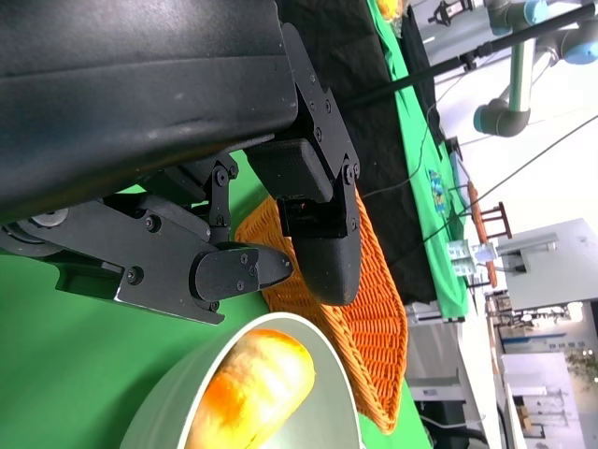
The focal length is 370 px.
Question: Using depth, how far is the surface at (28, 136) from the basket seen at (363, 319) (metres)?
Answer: 0.521 m

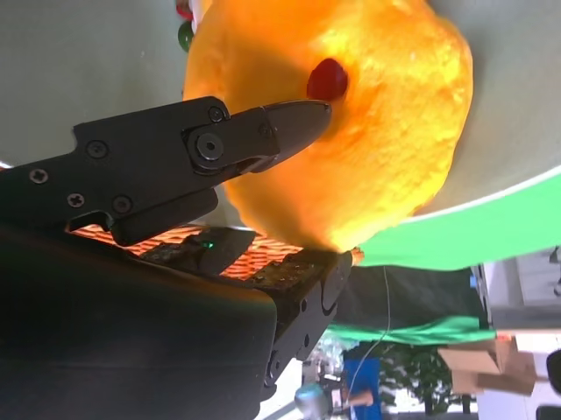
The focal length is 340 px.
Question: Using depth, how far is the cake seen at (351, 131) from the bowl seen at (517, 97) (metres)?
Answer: 0.056 m

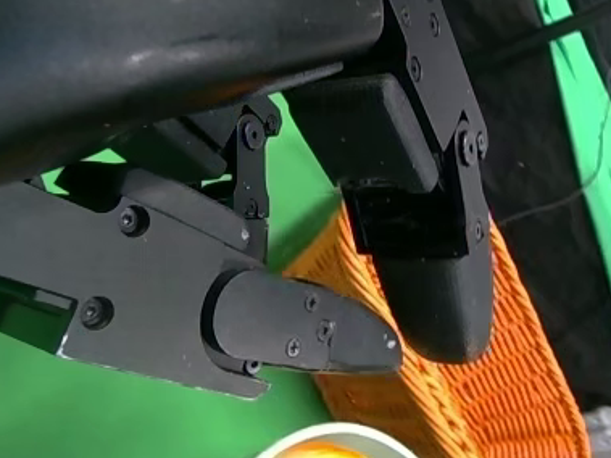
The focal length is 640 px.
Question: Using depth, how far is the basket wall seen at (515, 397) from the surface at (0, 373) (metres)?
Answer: 0.374 m

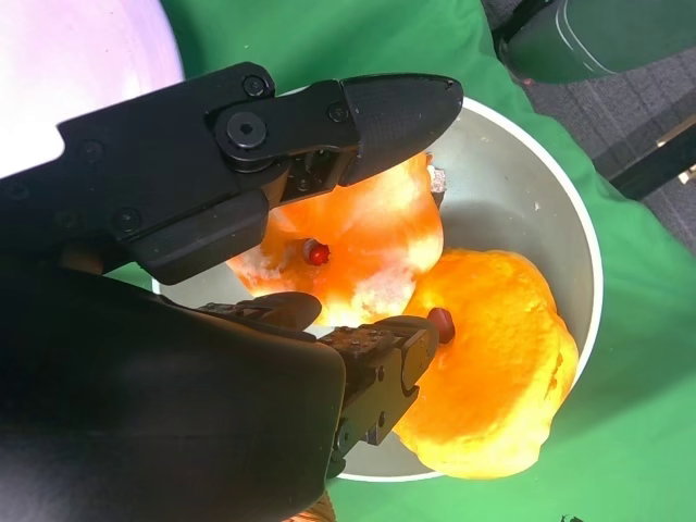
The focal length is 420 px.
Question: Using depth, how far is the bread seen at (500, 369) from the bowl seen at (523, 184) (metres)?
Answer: 0.082 m

